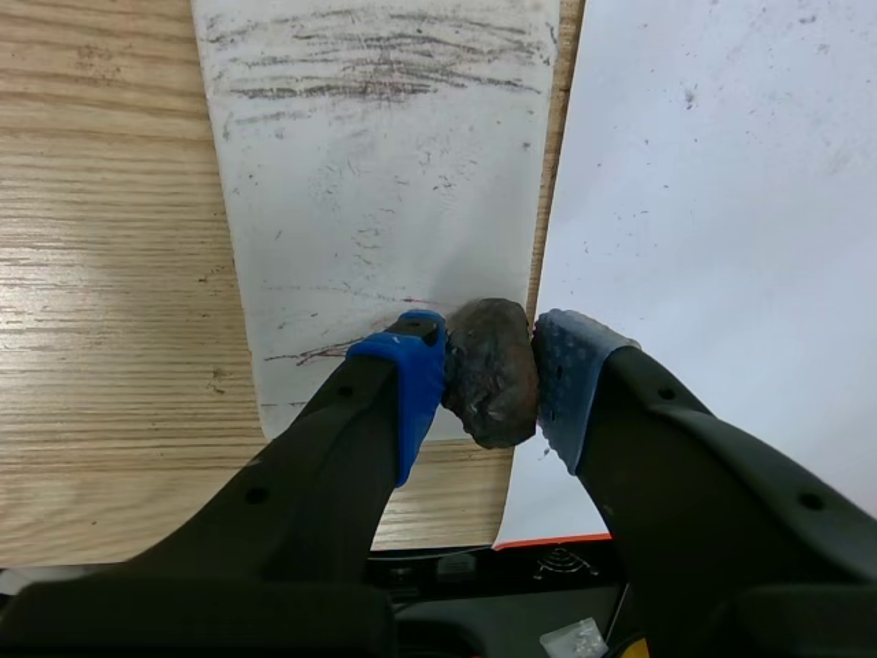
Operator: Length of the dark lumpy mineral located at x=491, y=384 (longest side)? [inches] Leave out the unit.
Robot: 1.4
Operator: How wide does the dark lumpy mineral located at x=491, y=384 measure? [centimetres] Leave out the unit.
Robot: 2.2
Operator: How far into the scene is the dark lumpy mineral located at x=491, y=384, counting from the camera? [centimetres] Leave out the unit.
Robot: 12.7
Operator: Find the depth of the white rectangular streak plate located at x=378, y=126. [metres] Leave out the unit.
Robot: 0.095
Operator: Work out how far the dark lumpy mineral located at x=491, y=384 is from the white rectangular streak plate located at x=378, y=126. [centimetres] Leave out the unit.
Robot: 6.2
